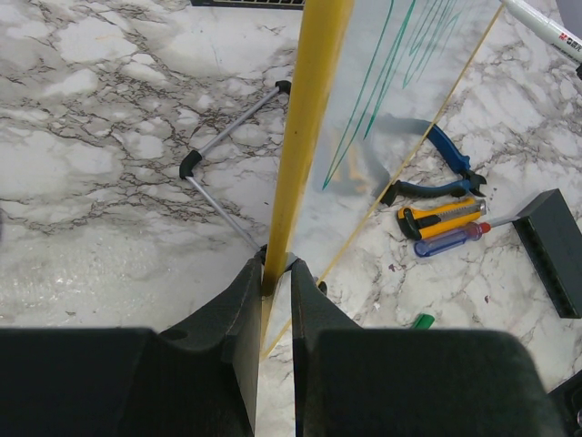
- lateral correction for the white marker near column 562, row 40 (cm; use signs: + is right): 16.0
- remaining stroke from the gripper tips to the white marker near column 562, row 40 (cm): 12.8
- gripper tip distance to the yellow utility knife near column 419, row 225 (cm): 27.9
